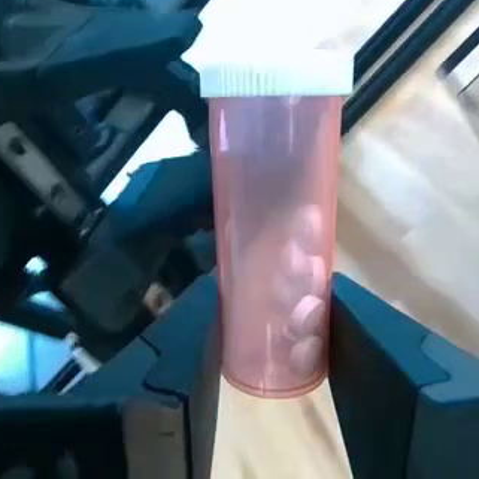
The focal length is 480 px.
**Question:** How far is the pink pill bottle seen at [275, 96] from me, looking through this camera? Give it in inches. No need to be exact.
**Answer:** 3in

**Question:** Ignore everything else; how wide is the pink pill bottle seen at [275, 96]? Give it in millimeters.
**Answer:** 23mm

